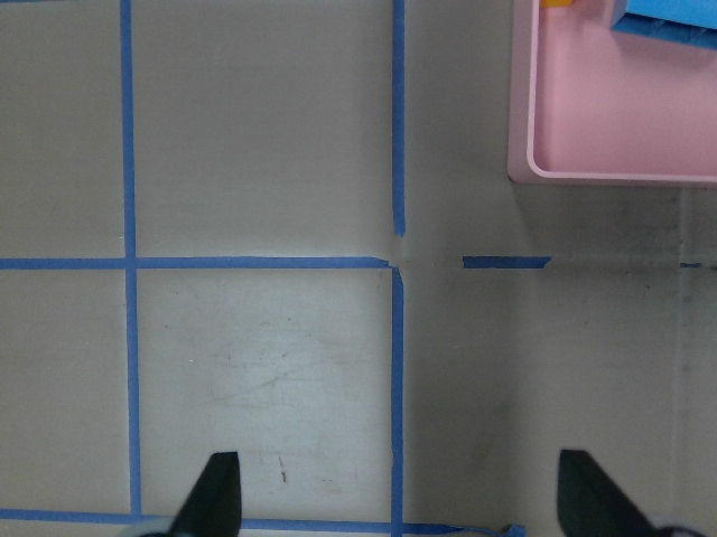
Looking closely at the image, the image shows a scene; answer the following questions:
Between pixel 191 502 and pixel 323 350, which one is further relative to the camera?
pixel 323 350

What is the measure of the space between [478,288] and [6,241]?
0.429 meters

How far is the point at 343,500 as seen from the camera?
477 millimetres

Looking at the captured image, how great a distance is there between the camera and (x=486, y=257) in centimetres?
45.1

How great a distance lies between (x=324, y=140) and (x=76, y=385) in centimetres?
32.1

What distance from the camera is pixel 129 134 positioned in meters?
0.460

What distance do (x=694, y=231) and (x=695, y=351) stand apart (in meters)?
0.105

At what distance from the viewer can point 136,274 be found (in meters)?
0.471

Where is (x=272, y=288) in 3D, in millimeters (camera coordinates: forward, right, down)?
(464, -84, 18)

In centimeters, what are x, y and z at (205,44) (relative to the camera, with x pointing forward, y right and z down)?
(44.9, -13.9, -19.2)

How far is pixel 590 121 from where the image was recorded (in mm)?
432

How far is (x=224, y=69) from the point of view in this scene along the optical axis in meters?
0.450

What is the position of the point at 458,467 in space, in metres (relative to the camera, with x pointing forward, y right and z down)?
(0.470, 0.082, 0.180)

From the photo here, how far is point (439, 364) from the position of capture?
0.463 metres

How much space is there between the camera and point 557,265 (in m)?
0.448

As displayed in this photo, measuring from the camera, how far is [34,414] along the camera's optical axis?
490 millimetres

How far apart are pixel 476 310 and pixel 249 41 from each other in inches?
11.91

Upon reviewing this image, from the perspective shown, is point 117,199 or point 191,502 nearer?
point 191,502

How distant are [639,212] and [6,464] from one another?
2.037 feet

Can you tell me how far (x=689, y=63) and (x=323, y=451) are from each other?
1.470ft
